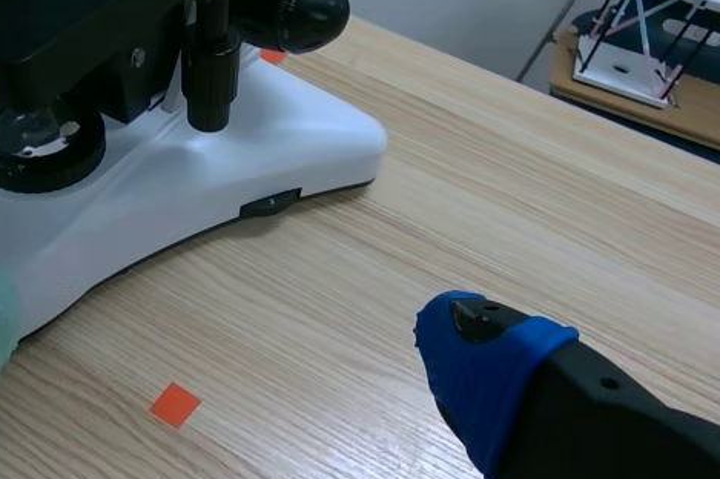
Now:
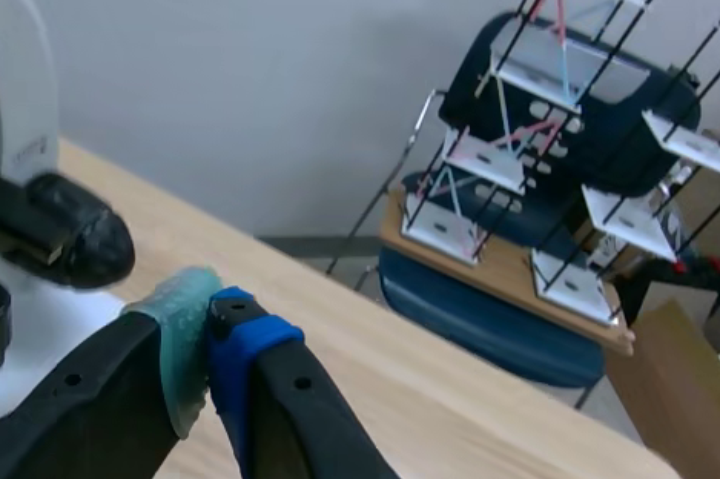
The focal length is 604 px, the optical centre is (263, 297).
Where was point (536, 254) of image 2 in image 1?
out of view
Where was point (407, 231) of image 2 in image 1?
[581, 74]
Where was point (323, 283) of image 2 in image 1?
[511, 86]
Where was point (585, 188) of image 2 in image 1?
out of view
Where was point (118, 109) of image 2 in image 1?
out of view
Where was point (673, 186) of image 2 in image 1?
out of view
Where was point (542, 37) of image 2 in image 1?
out of view
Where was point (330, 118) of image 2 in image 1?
out of view
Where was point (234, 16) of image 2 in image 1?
out of view
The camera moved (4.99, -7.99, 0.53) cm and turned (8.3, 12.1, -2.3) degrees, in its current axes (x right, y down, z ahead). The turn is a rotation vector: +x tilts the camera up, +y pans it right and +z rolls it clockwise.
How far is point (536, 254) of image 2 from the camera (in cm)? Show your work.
Same point in image 1: out of view, so can't triangulate
Depth by eye ≈ 123.4 cm
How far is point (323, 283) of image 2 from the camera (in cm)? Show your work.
Same point in image 1: (511, 86)
Lens distortion: small
Corrected for the turn = (511, 86) rotated by (-8.3, -12.1, 2.3) degrees = (371, 196)
Parallax in y = 196 − 283 = -87 px
Pixels from centre = 196 − 297 = -101 px
Depth = (focal length × move down − pixels from centre × move ahead) ÷ parallax = (604 × (-7.99) − (-101) × 0.53) ÷ (-87) = (-4825.96 − (-53.53)) ÷ (-87) = -4772.43 ÷ (-87) = 54.9 cm
